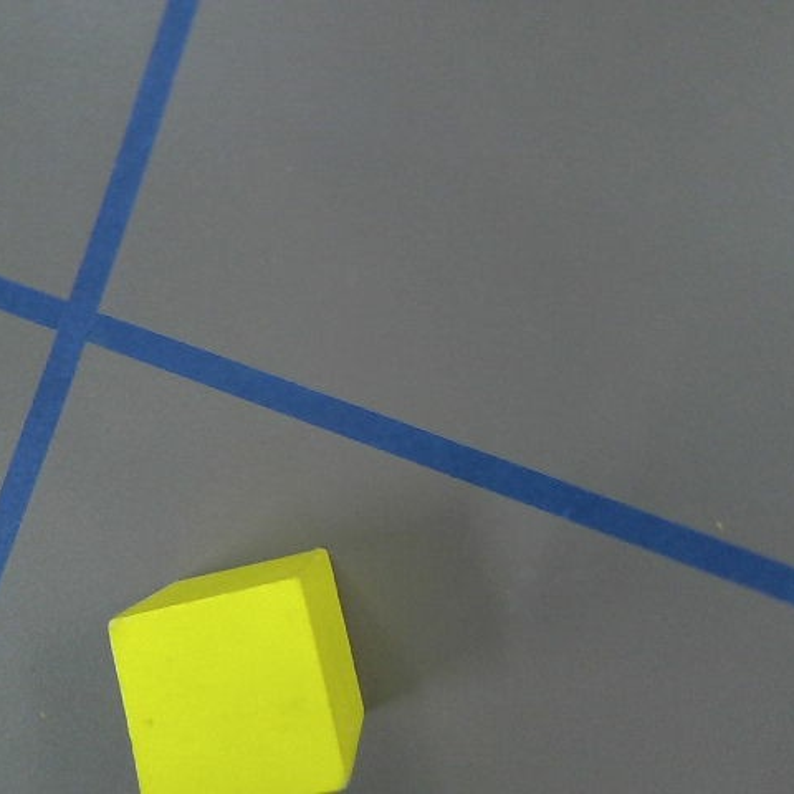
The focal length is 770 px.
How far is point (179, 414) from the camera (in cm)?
23.7
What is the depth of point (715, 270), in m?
0.221
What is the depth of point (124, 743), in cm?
23.5
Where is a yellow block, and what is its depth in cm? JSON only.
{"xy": [235, 674], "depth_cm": 18.2}
